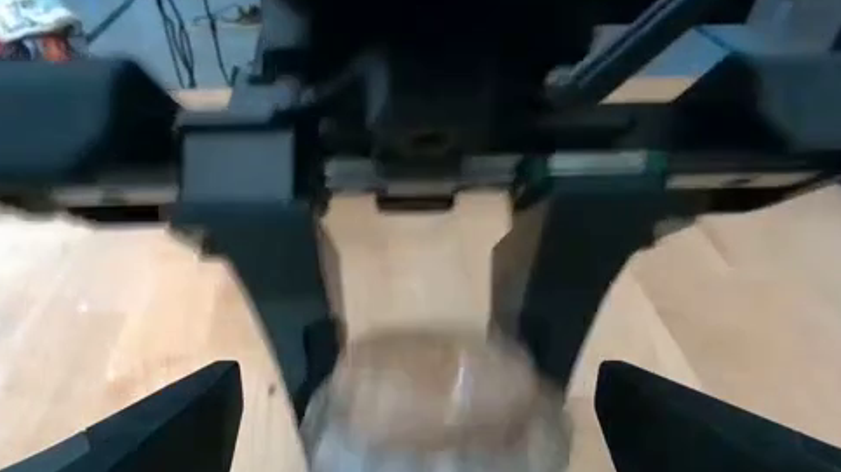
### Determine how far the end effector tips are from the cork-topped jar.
about 2.6 cm

